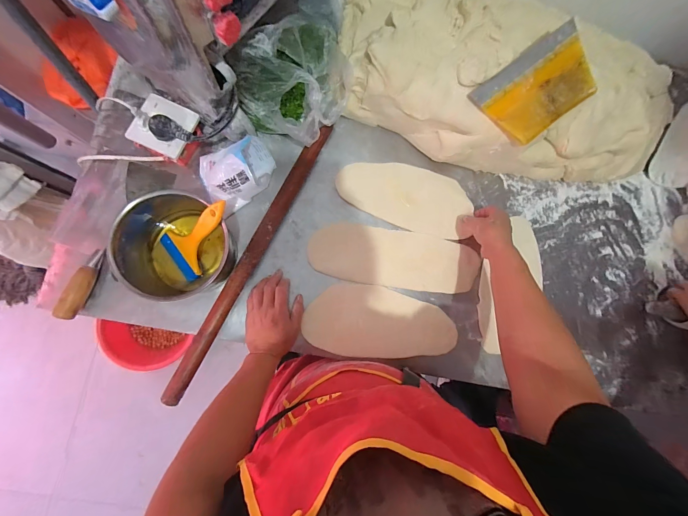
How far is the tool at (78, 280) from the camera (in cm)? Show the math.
Edges: (100, 250), (62, 319)
Actual size across the line of sight: about 12.8 cm
Apparent size = sqrt((100 - 62)^2 + (319 - 250)^2) = 79 px
Focal length: about 290 px
Distance from the camera = focal length * actual size / apparent size = 290 * 12.8 / 79 = 47.0 cm
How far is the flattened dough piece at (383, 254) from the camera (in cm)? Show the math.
Edges: (307, 245), (479, 272)
Actual size across the line of sight: about 33.1 cm
Apparent size = sqrt((479 - 307)^2 + (272 - 245)^2) = 174 px
Distance from the camera = focal length * actual size / apparent size = 290 * 33.1 / 174 = 55.2 cm
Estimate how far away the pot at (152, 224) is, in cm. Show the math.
Edges: (107, 246), (235, 246)
Actual size across the line of sight: about 20.3 cm
Apparent size = 235 - 107 = 128 px
Distance from the camera = focal length * actual size / apparent size = 290 * 20.3 / 128 = 46.0 cm
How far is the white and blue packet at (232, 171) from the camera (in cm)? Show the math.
Edges: (207, 191), (270, 152)
Actual size across the line of sight: about 12.8 cm
Apparent size = sqrt((270 - 207)^2 + (191 - 152)^2) = 74 px
Distance from the camera = focal length * actual size / apparent size = 290 * 12.8 / 74 = 50.2 cm
